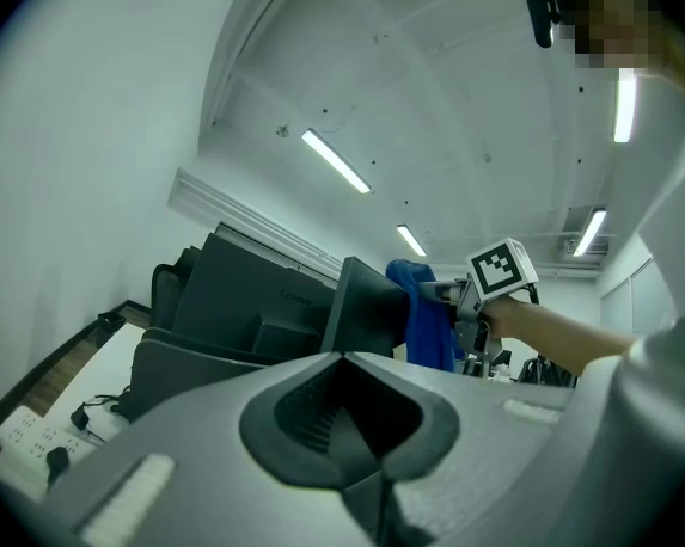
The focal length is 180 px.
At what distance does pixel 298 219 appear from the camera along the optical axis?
3.22m

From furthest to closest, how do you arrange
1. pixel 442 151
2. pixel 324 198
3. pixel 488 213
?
1. pixel 324 198
2. pixel 488 213
3. pixel 442 151

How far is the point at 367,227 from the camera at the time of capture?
4176mm

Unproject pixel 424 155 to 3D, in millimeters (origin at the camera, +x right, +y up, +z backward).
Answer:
(1174, 1647, -2130)

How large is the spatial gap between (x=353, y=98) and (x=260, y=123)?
1549mm

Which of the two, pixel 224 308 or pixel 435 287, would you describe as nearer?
pixel 435 287

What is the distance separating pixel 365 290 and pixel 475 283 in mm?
146

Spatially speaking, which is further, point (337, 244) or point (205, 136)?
point (337, 244)

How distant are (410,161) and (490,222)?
1906 mm

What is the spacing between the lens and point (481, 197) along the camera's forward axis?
234.5 cm

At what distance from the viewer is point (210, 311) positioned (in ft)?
1.17

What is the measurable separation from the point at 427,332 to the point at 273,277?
36.4 cm

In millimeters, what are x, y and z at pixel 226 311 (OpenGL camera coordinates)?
(-271, -91, -378)

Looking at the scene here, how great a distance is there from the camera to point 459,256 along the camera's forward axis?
12.458ft

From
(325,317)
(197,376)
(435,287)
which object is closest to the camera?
(197,376)

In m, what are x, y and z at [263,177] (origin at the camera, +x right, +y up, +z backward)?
(-1.360, 1.654, -2.716)

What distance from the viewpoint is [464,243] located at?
356.2 cm

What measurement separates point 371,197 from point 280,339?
3.36m

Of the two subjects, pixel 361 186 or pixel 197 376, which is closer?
pixel 197 376

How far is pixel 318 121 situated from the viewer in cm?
203.6

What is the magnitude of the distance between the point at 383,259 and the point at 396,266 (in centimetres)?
466.3

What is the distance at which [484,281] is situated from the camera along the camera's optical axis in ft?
0.64

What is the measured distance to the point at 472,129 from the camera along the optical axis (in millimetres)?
1488
